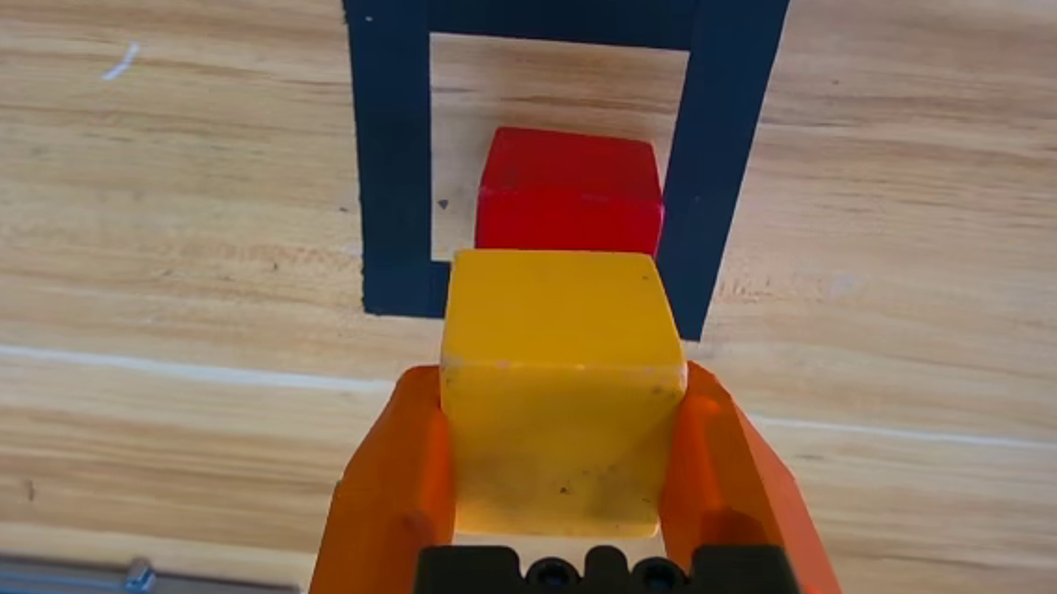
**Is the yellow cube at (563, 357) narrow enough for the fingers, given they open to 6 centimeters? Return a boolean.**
true

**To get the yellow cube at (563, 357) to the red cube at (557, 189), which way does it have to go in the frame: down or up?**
up

